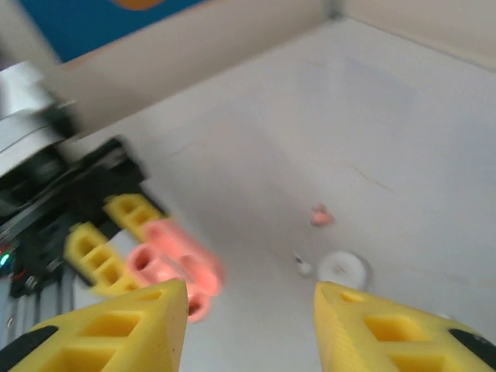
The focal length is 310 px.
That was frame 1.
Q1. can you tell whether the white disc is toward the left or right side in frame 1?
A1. right

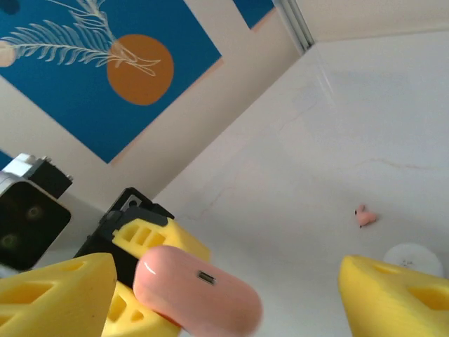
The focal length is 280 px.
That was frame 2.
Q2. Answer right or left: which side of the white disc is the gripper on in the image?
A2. left

